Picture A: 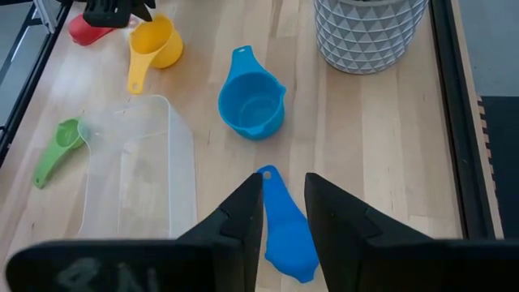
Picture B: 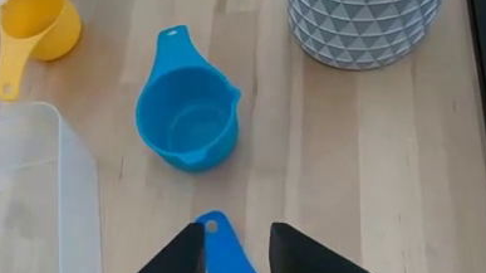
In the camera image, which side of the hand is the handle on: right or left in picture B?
left
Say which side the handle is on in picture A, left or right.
left
